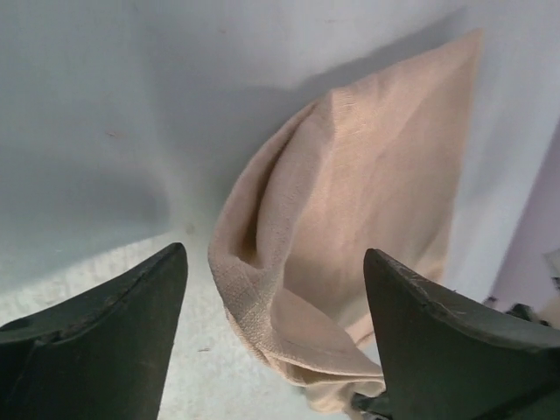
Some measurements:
(1) Estimate, in the real 3D scene, the distance from the surface at x=476, y=108 to the surface at x=359, y=68.
A) 3.8in
B) 12.0in
C) 6.8in
Solution: C) 6.8in
(2) How far is the surface at x=143, y=269 from me, looking through this camera?
A) 4.6in
B) 8.3in
C) 2.5in
D) 1.4in
Solution: A) 4.6in
(3) What's the camera depth reading for the surface at x=395, y=164?
A) 9.8in
B) 27.1in
C) 5.9in
D) 16.3in
Solution: A) 9.8in
(4) i need the depth for the surface at x=436, y=270
A) 26.2in
B) 8.4in
C) 4.8in
D) 14.9in
Solution: D) 14.9in
